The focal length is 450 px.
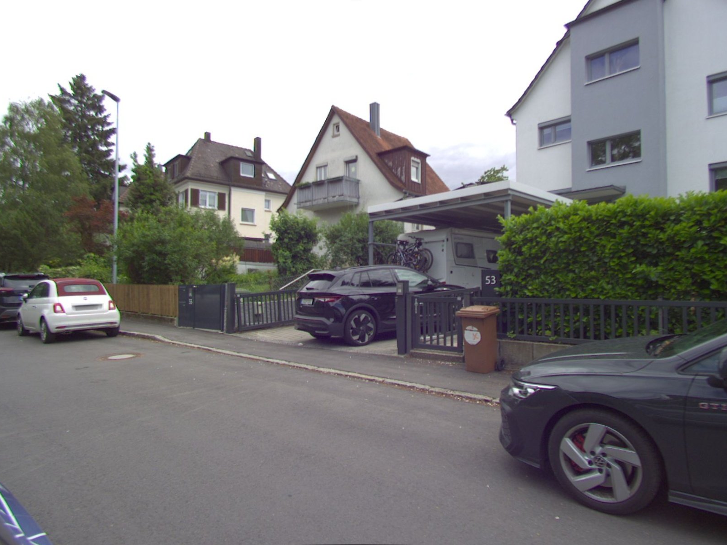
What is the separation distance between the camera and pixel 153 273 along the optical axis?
48.3 feet

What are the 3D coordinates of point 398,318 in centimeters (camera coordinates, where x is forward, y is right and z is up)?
(792, 62, -78)

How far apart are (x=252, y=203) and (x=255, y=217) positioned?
3.60 ft

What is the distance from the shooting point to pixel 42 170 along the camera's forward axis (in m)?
37.0

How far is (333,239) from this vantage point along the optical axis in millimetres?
18204

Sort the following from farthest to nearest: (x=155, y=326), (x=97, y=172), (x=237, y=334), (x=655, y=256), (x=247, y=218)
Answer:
1. (x=97, y=172)
2. (x=247, y=218)
3. (x=155, y=326)
4. (x=237, y=334)
5. (x=655, y=256)

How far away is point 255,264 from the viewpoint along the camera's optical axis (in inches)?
1064

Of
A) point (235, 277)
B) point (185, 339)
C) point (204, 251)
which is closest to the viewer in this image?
point (185, 339)

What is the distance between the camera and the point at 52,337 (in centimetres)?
1040

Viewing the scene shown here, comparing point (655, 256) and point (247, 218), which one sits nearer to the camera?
point (655, 256)

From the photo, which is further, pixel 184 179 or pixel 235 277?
pixel 184 179

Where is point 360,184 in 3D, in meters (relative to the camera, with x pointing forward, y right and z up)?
(23.23, -0.19, 4.39)

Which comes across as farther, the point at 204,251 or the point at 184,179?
the point at 184,179

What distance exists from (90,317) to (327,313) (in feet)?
20.2

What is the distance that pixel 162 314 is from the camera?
44.7ft

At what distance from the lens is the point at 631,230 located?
19.1ft

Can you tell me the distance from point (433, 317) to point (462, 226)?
355 inches

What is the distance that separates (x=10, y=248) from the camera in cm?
2500

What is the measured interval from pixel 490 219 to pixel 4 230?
25.8 m

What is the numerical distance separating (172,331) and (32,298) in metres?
3.58

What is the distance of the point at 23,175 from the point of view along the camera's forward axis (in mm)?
38835

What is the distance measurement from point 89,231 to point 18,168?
1330 cm

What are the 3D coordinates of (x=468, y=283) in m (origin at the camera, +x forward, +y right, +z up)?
(14.20, 3.27, -0.32)
